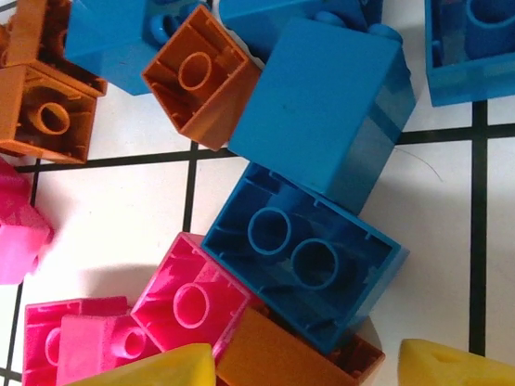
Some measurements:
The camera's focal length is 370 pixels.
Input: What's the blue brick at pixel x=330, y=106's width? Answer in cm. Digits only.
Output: 4.2
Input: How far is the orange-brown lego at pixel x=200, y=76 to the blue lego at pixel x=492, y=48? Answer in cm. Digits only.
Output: 8.7
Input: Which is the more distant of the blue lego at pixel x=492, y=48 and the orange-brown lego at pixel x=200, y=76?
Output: orange-brown lego
